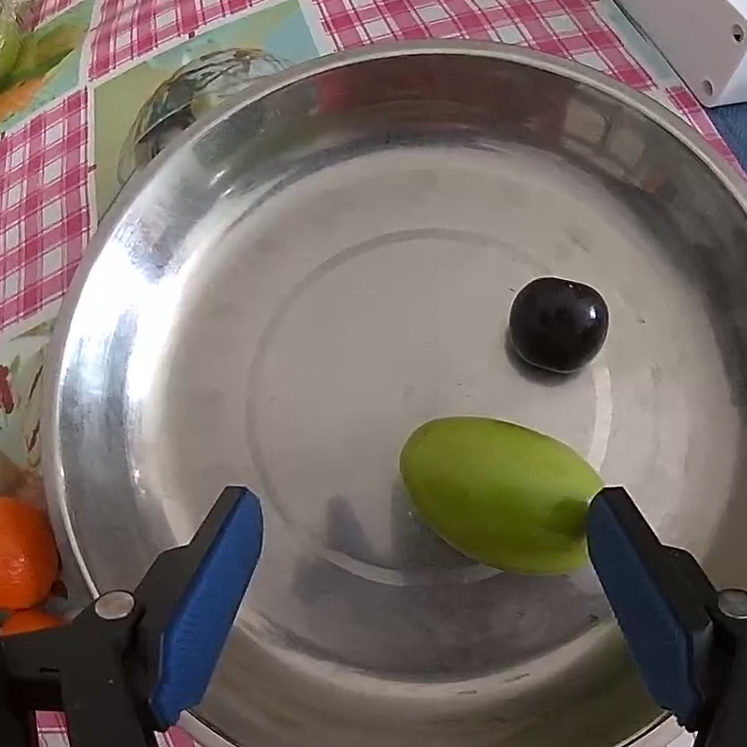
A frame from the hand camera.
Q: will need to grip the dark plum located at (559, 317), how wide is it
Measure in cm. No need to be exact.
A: ~3 centimetres
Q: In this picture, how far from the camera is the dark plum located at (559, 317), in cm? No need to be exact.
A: ~14 centimetres
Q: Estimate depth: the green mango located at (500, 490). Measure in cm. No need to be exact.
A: ~12 centimetres
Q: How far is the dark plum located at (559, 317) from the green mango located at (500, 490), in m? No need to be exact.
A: ~0.05 metres
